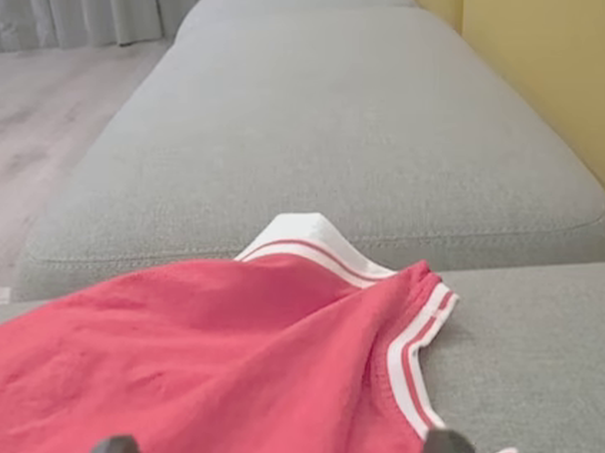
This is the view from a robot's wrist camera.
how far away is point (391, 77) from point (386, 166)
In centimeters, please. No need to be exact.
30 cm
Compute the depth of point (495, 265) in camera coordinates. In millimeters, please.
598 mm
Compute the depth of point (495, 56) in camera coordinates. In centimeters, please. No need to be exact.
126 cm
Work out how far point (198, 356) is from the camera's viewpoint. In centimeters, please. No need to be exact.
33 cm
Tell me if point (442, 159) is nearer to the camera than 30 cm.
No
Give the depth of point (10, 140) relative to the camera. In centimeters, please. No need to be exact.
226 cm
